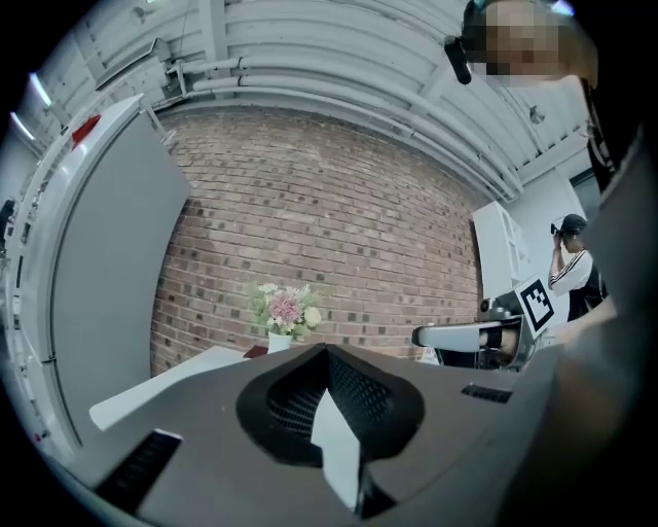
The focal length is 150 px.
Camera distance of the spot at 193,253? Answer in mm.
Approximately 647 millimetres.

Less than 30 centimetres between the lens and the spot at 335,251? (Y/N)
N

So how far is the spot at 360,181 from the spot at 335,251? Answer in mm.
I'd say 534 millimetres.

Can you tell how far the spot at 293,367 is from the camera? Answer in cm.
Roughly 6.7 centimetres from the viewpoint.

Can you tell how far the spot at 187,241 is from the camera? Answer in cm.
That's 64.9 centimetres.

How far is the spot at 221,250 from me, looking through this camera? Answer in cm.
I'd say 68.4 centimetres.

